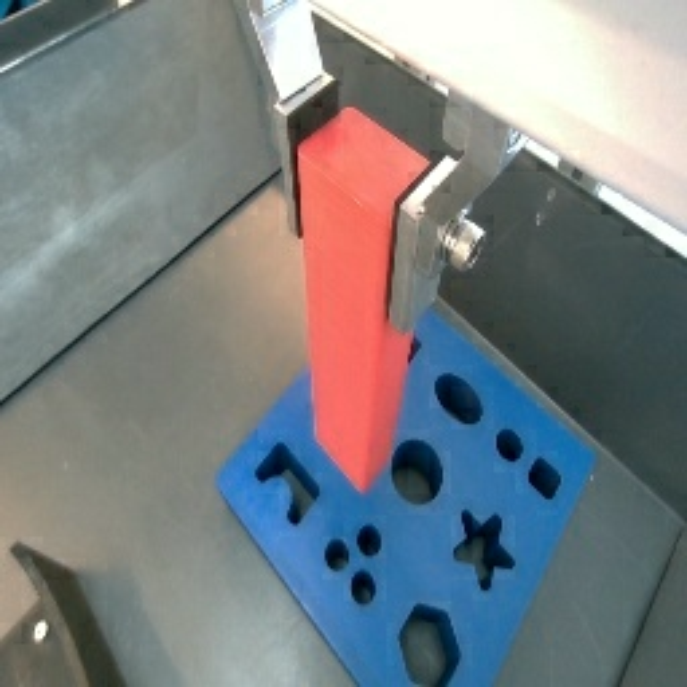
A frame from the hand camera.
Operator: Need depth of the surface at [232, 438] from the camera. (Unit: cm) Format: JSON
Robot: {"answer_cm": 41.3}
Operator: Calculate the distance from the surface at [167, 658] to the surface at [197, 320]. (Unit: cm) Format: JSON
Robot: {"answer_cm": 25.3}
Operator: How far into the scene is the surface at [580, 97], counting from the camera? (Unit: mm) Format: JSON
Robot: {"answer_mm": 63}
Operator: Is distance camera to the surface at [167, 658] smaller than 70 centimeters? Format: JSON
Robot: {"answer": true}
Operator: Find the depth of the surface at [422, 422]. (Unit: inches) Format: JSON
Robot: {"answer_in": 14.3}
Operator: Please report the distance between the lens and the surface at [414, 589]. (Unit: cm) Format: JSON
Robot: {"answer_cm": 30.7}
